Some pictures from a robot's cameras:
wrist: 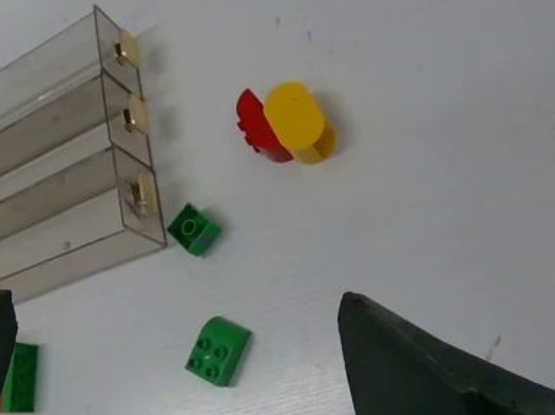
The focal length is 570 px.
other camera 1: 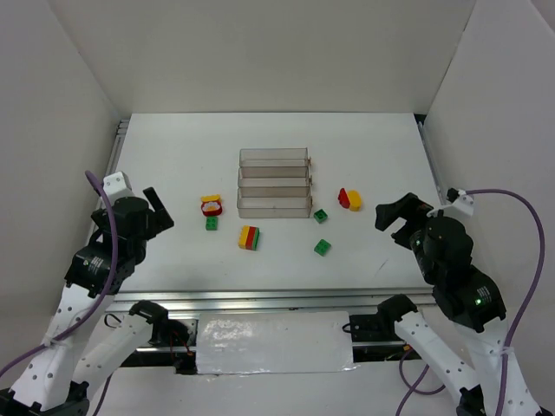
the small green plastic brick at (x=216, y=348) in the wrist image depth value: 17.1 in
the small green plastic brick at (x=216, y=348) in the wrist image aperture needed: 1.5 in
